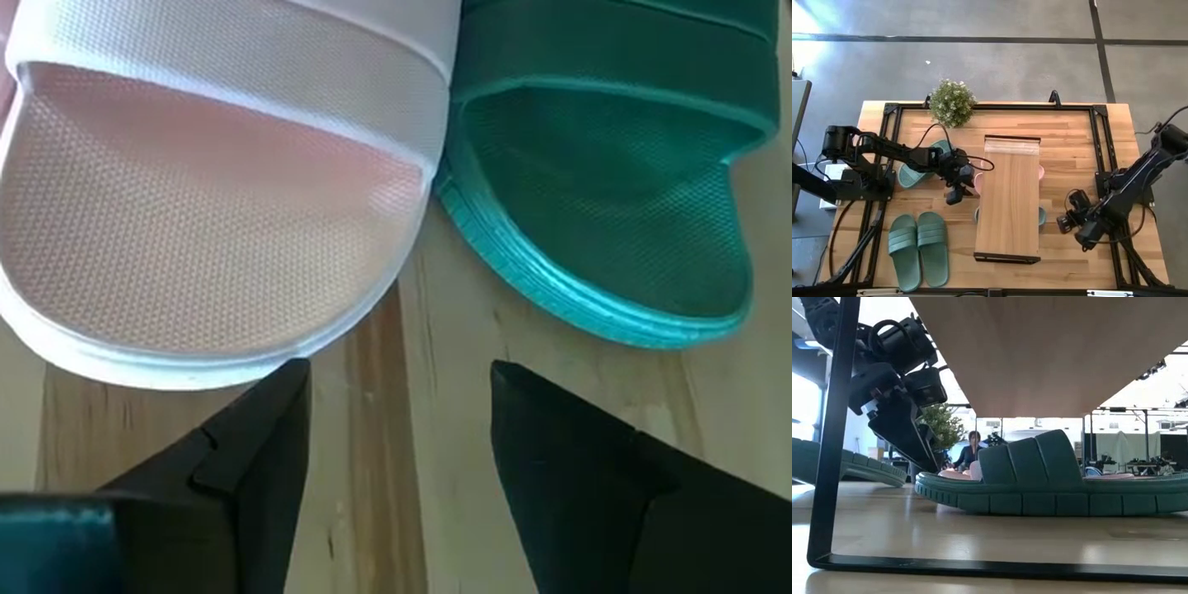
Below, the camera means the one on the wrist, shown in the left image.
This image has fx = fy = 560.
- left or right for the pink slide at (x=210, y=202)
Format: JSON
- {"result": "left"}
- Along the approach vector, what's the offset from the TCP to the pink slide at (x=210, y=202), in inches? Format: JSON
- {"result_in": 1.1}
